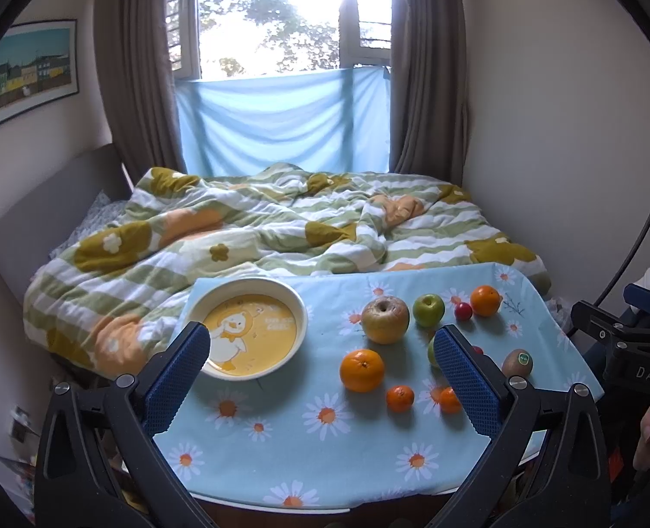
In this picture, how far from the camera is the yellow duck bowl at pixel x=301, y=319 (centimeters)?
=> The yellow duck bowl at pixel x=301, y=319 sits about 39.6 centimeters away.
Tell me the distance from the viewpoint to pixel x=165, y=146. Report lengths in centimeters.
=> The depth is 124.0 centimeters.
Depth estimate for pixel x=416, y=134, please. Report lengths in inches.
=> It's roughly 51.8 inches from the lens.
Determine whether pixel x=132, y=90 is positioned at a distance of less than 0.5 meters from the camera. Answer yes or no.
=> No.
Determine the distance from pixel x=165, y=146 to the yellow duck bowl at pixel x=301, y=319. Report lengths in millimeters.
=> Around 1448 millimeters, point to point.
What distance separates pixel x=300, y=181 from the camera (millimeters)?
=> The depth is 1244 millimeters.
